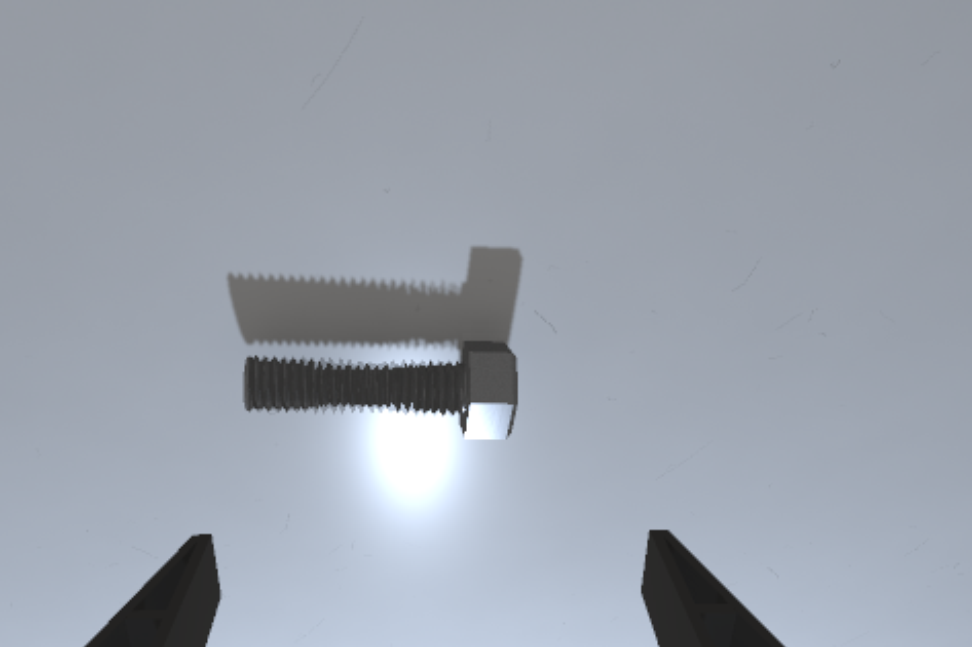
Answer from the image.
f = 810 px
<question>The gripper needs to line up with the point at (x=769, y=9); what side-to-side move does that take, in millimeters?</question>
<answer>right 72 mm</answer>
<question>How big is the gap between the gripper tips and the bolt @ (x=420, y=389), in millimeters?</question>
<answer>70 mm</answer>
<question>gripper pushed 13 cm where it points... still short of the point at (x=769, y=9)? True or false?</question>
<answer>false</answer>
